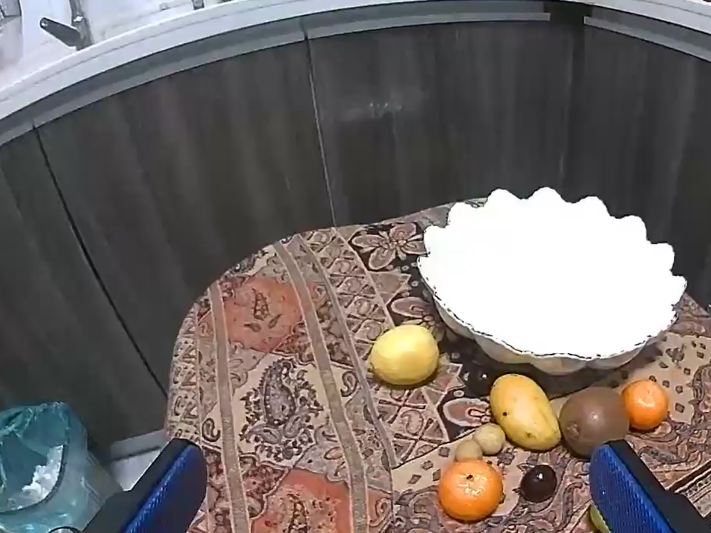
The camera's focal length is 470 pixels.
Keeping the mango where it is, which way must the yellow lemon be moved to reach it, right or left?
Right
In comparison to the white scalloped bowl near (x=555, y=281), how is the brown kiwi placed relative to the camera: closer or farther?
Closer
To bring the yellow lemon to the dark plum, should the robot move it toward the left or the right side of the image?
Right
